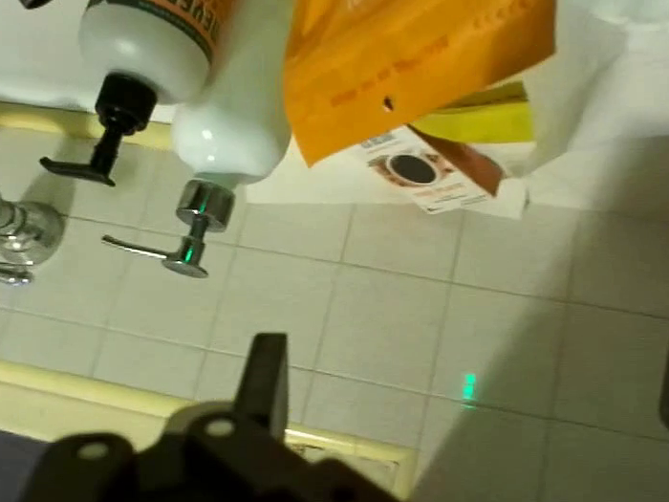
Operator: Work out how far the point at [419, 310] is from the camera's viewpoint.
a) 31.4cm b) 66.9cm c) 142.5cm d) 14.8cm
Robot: b
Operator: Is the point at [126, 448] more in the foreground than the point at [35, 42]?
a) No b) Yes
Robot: b
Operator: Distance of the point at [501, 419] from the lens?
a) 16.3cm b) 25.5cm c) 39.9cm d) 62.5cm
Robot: d
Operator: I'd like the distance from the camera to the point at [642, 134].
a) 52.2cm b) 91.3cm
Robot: a
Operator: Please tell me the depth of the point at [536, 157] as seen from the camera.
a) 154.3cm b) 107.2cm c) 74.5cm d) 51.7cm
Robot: d
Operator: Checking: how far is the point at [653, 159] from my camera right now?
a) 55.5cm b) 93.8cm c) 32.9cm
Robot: a
